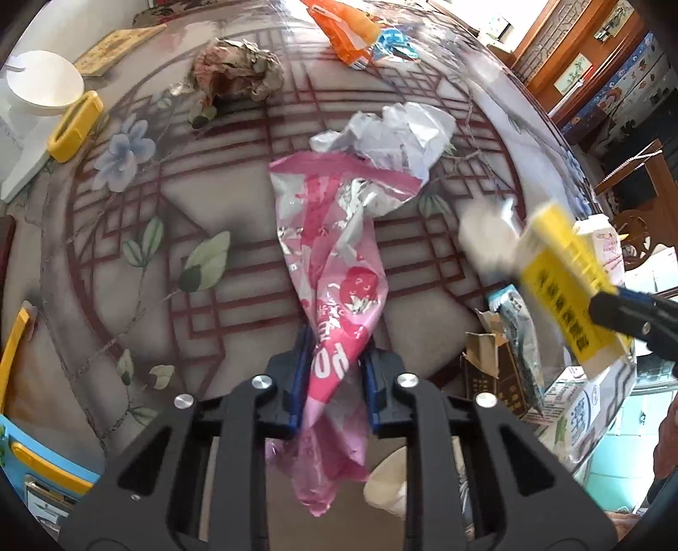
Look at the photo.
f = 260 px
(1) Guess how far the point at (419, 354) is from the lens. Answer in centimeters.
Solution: 14.3 cm
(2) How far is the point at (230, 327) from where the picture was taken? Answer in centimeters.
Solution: 13.1 cm
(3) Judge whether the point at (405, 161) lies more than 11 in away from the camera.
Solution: Nope
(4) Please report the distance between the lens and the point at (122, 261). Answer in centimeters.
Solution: 12.9 cm
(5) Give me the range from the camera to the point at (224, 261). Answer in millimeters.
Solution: 141 mm
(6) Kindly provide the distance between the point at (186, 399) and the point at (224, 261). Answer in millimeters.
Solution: 90 mm
